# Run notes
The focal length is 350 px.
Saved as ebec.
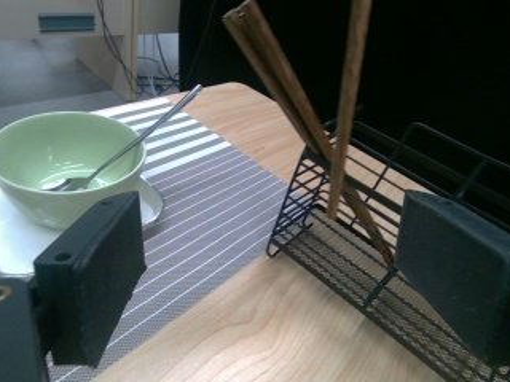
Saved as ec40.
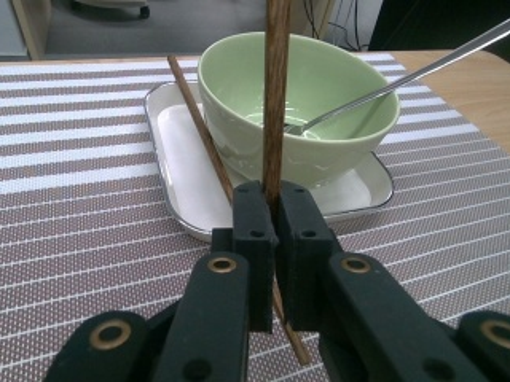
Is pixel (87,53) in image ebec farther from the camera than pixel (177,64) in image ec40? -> Yes.
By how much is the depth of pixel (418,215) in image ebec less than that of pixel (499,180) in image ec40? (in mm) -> 199 mm.
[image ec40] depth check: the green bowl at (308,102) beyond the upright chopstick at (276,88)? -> Yes.
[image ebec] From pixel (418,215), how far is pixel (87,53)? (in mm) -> 2046 mm.
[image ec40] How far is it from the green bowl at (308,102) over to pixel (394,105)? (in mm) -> 71 mm.
